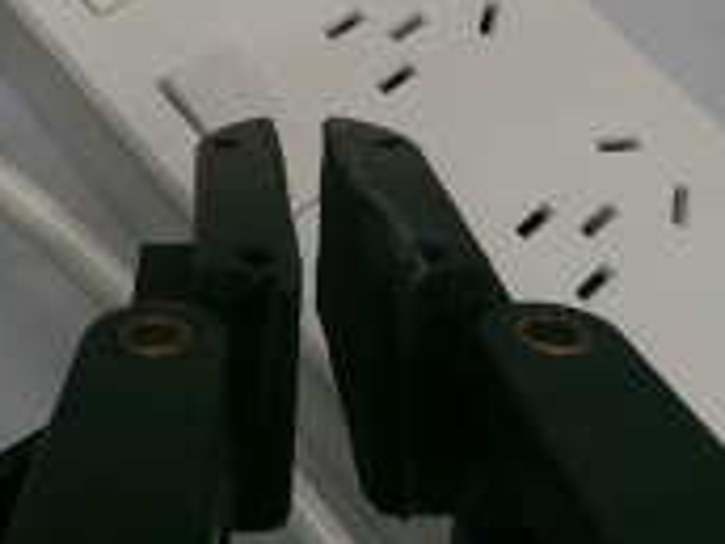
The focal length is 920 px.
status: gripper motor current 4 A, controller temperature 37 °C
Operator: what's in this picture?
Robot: a black robot gripper is held over a white power strip, with a pale cable nearby.
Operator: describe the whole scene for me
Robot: a dark two-fingered gripper reaches in over a white power strip with several slots in its face. a pale cable runs along the left side and passes beneath the gripper. the background is a plain greyish surface.
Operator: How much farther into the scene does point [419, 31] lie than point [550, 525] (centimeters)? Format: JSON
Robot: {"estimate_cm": 8.5}
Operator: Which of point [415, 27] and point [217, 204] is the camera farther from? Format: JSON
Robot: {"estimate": "point [415, 27]"}
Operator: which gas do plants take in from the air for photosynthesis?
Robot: carbon dioxide
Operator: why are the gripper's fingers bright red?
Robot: they're not red, they're black
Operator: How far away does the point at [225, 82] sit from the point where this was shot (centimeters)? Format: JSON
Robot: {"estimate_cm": 13.5}
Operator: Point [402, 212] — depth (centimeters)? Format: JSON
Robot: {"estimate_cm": 8.7}
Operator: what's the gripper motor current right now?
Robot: the gripper motor current is 4 A.
